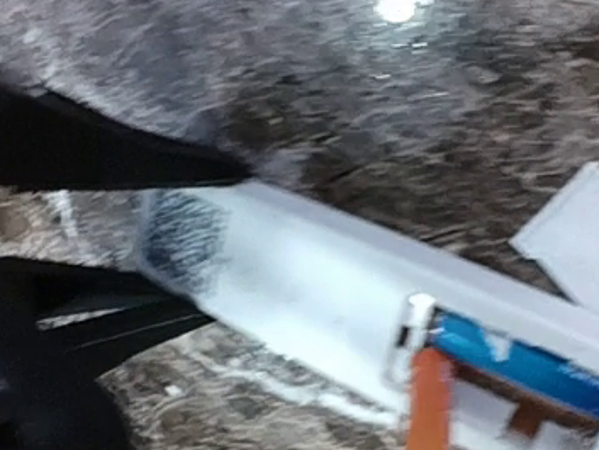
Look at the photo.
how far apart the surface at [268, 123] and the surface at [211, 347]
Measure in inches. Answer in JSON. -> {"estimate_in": 2.9}
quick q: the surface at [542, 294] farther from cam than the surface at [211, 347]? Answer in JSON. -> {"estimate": false}
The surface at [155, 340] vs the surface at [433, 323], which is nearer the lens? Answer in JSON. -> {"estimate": "surface at [433, 323]"}
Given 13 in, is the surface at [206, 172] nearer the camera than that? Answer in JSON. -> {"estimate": true}
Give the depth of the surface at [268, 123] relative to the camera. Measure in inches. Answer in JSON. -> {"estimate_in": 6.5}
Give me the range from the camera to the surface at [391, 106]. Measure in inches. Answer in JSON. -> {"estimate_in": 5.7}
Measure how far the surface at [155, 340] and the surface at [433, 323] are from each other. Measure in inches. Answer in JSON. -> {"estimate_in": 3.0}
